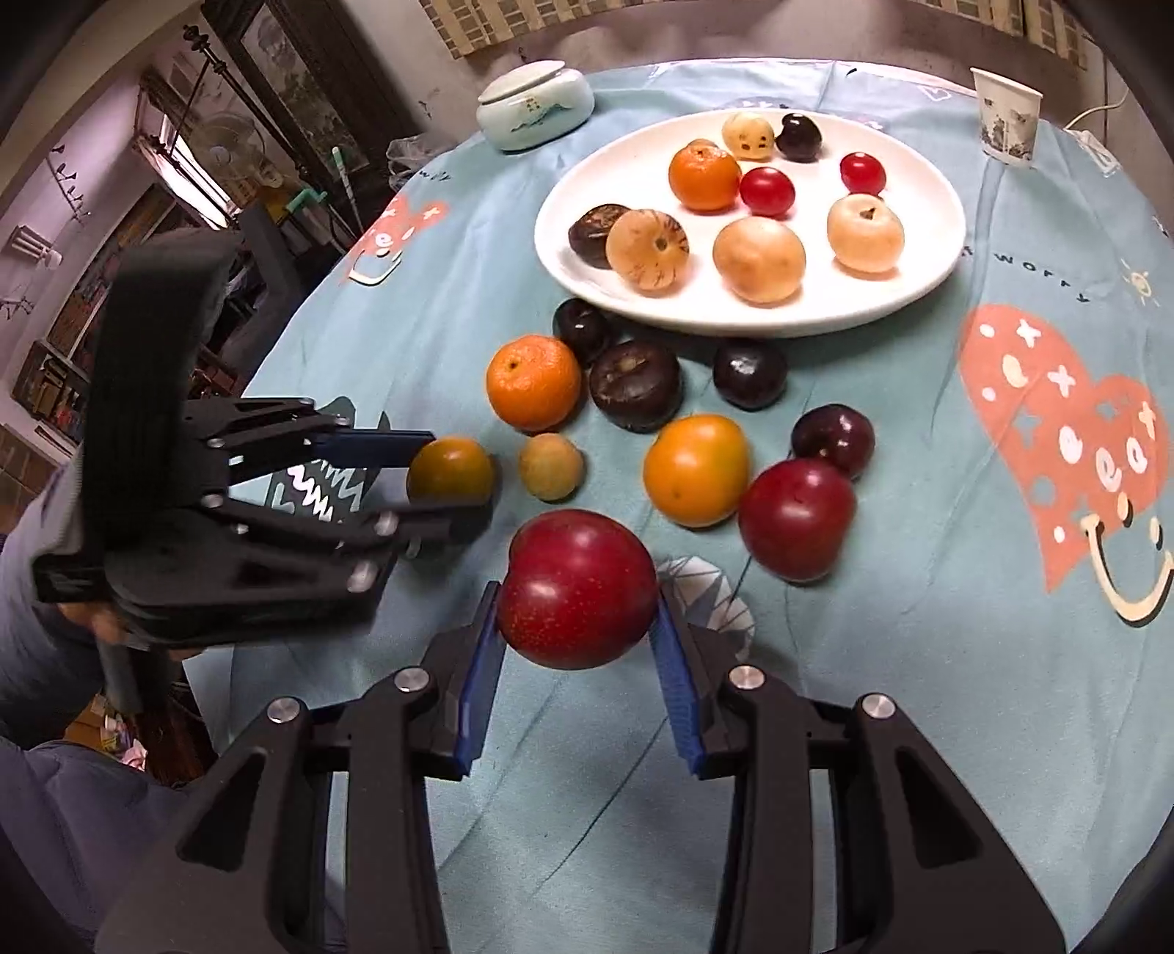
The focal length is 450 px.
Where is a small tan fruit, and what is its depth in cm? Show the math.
Position in the image: (548, 461)
Endpoints: (526, 443), (574, 491)
Size in the image = √((574 − 526)² + (491 − 443)²) = 68 px
Actual size ≈ 2.9 cm
Depth = focal length × actual size ÷ size in the image = 450 × 2.9 ÷ 68 = 19.2 cm
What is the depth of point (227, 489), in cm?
11.2
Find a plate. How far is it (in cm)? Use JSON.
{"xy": [629, 170], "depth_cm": 27.6}
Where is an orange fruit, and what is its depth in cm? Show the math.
Position in the image: (536, 376)
Endpoints: (491, 405), (577, 362)
Size in the image = √((577 − 491)² + (405 − 362)²) = 96 px
Actual size ≈ 4.3 cm
Depth = focal length × actual size ÷ size in the image = 450 × 4.3 ÷ 96 = 20.2 cm
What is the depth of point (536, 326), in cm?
24.9
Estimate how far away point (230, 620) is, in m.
0.09
